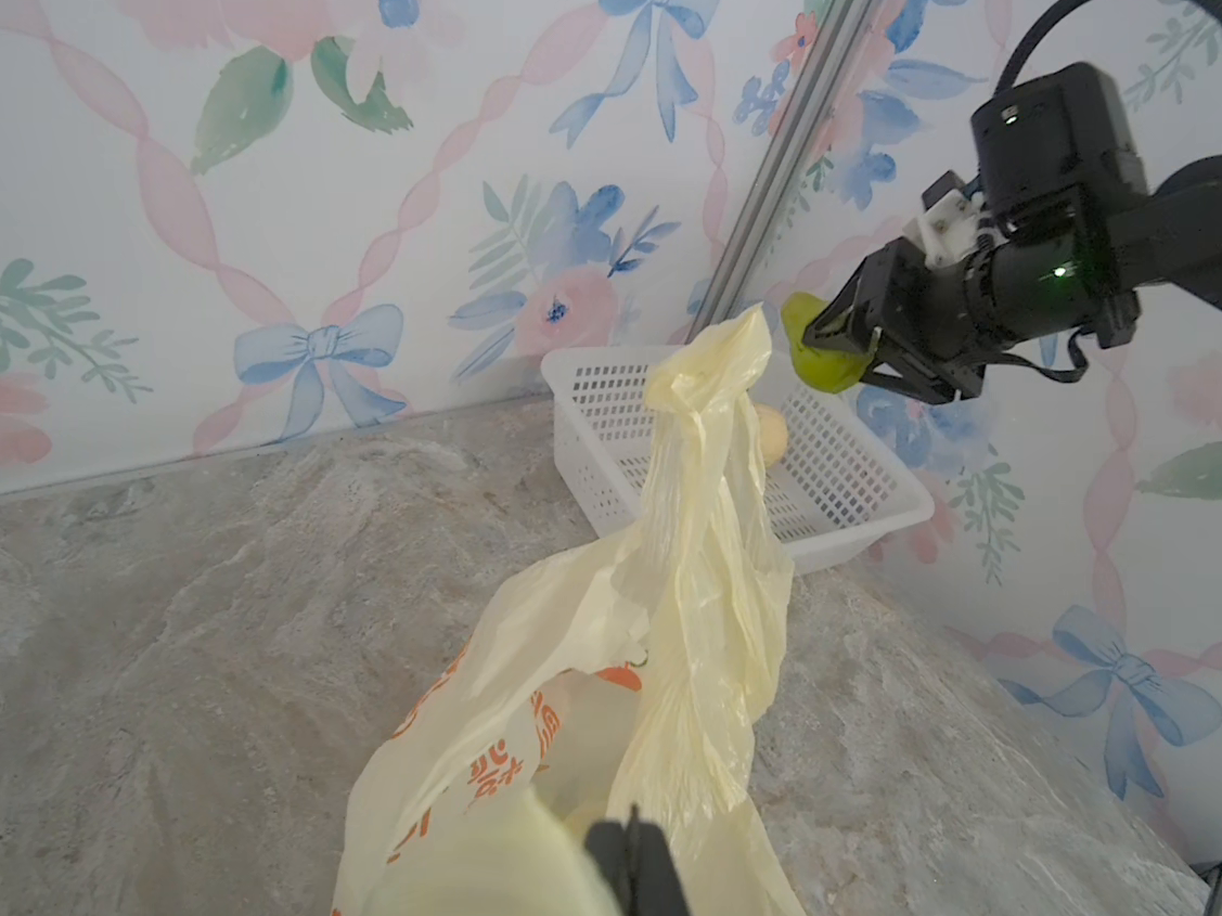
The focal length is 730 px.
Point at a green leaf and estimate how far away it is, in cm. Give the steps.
Position in the image: (247, 98)
Endpoints: (213, 166), (274, 53)
Size in the image = sqrt((274 - 213)^2 + (166 - 53)^2) = 128 px
Physical size: about 8.1 cm
Depth = focal length * physical size / size in the image = 730 * 8.1 / 128 = 46.2 cm
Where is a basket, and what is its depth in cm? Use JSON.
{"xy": [848, 495], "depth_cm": 79.7}
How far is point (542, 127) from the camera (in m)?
0.638
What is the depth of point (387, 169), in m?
0.570
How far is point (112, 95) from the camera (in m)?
0.431
